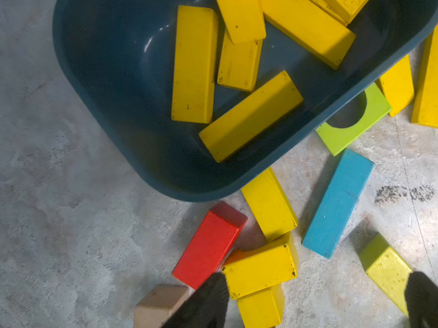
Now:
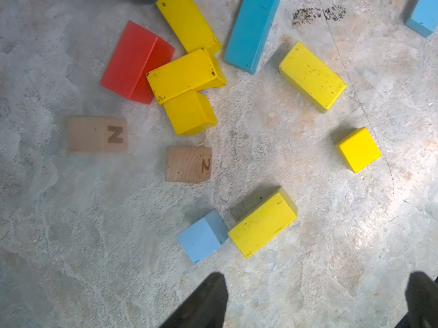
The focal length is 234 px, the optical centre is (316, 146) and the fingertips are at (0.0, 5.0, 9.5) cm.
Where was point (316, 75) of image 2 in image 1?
[403, 285]
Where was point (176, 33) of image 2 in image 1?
[255, 213]
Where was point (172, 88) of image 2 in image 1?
[248, 285]
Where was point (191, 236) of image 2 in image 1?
out of view
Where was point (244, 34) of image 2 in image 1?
[326, 220]
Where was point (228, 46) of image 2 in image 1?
[308, 231]
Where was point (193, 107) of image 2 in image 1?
[268, 308]
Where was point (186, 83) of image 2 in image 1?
[264, 281]
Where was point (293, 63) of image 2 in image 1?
[381, 270]
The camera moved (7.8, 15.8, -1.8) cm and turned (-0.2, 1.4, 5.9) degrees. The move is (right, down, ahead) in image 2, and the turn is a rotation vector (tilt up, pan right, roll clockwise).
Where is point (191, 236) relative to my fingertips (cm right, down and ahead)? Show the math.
In image 1: out of view, so can't triangulate
Depth by eye: about 20.8 cm
Right of the camera: about -11.2 cm
Down from the camera: about 7.6 cm
From the fingertips = (right, down, depth) - fingertips = (-11.2, 7.6, 20.8) - (0.0, 5.0, 9.5) = (-11.2, 2.6, 11.3) cm
Would the fingertips close on that exact spot? no
